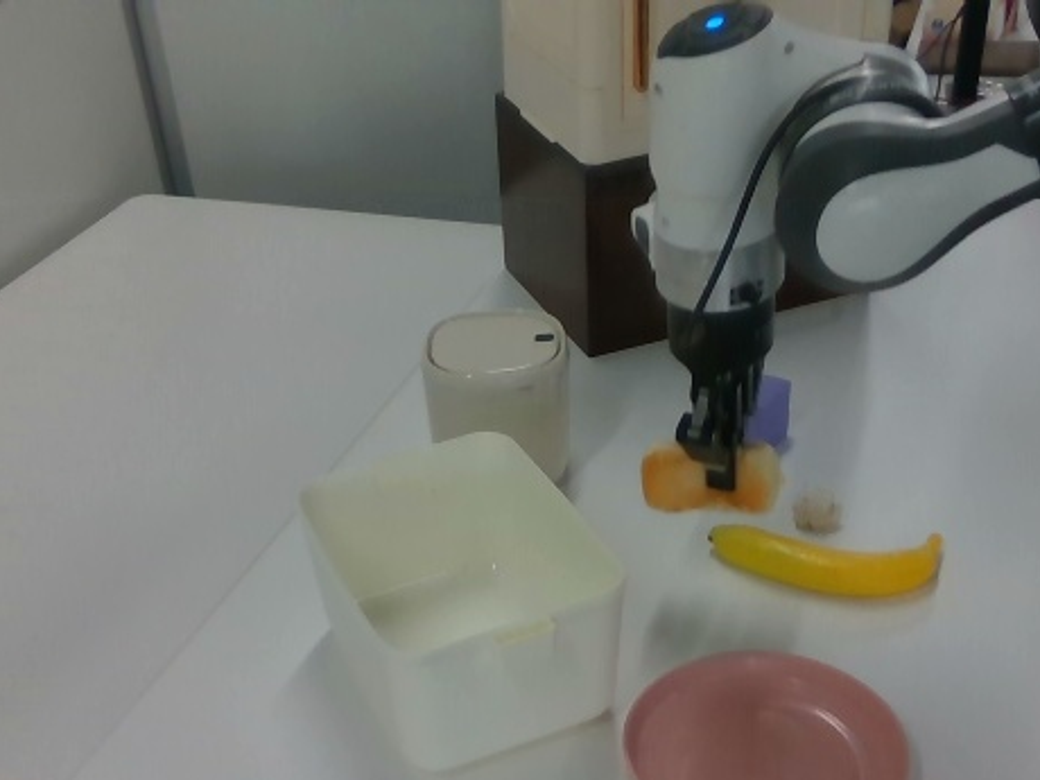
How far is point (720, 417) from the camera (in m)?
1.011
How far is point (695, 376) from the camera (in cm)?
97.9
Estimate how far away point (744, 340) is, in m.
0.952
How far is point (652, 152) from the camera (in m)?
0.879
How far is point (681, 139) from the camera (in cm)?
85.0
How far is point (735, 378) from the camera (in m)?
0.995
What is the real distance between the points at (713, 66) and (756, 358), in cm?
22.1
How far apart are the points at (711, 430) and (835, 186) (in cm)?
24.2
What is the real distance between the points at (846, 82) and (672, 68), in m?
0.104
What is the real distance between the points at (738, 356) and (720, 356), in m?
0.013
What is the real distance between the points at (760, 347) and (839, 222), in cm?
19.3
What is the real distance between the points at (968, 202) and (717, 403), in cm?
25.6
